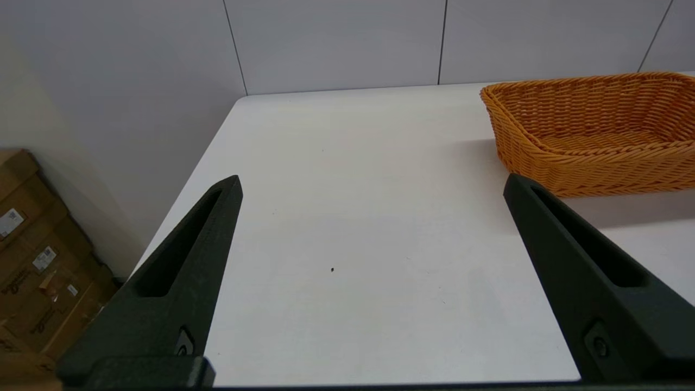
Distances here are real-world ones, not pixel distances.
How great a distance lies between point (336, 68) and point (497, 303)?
51.9 centimetres

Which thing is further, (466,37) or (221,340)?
(466,37)

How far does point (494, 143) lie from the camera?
535 mm

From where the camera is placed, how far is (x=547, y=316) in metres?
0.32

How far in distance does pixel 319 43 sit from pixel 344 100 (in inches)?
4.39

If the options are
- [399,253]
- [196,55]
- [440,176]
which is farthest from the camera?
[196,55]

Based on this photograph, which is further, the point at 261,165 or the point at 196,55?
the point at 196,55

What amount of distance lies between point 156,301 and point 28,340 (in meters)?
1.05

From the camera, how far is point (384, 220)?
41.7 cm

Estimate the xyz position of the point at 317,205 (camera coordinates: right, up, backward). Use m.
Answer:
(-0.045, -0.006, -0.442)

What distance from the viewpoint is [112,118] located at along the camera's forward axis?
2.305ft

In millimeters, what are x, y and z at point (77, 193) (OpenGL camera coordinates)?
(-665, 16, -838)

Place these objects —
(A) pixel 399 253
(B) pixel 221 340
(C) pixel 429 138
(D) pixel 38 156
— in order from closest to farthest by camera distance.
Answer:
(B) pixel 221 340 → (A) pixel 399 253 → (C) pixel 429 138 → (D) pixel 38 156

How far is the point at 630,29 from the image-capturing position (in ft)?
2.12

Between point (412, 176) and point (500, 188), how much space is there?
0.11m

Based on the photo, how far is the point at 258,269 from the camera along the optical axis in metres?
0.37

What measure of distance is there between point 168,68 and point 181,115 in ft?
0.32

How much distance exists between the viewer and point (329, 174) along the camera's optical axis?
489mm

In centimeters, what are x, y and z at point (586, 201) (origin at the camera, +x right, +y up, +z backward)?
(28.8, -0.2, -42.9)

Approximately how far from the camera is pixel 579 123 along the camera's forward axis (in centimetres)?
53.0

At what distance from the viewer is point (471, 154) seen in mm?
516

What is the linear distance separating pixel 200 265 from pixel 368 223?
0.34 metres

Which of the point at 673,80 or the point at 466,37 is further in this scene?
the point at 466,37
